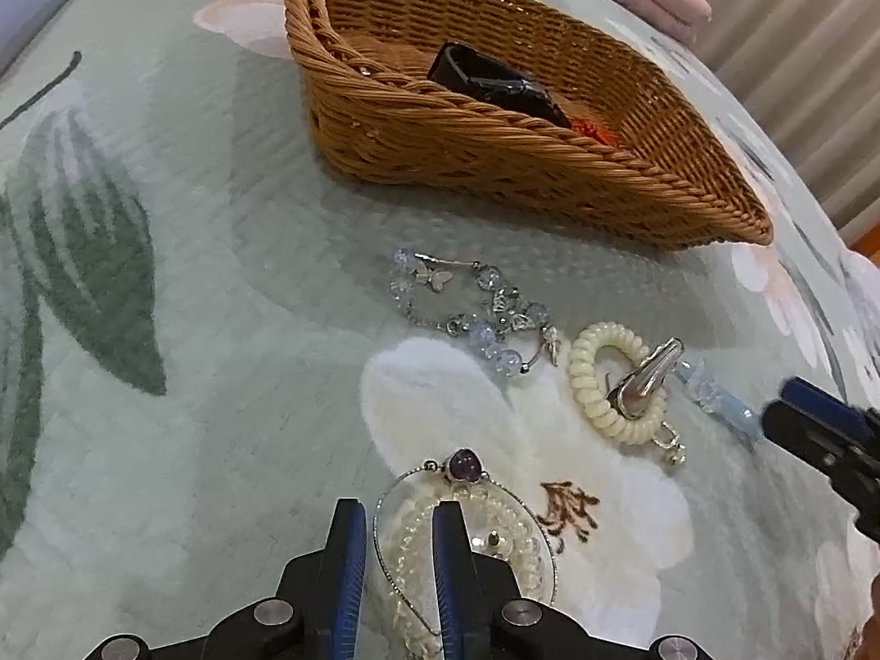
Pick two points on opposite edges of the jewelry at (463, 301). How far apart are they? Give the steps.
True span ≈ 7.4 cm
Endpoints: (393, 260), (557, 356)
Span in pixels = √((557 - 393)² + (356 - 260)²) = 190 px
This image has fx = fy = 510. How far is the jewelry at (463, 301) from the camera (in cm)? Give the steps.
Distance from the camera = focal length · true span / span in pixels = 510 · 7.4 / 190 = 19.9 cm
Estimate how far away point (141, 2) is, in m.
0.210
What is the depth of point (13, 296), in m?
0.118
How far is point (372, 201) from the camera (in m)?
0.193
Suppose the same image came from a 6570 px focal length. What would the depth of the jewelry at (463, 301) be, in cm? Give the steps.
Distance from the camera = focal length · true span / span in pixels = 6570 · 7.4 / 190 = 255.9 cm
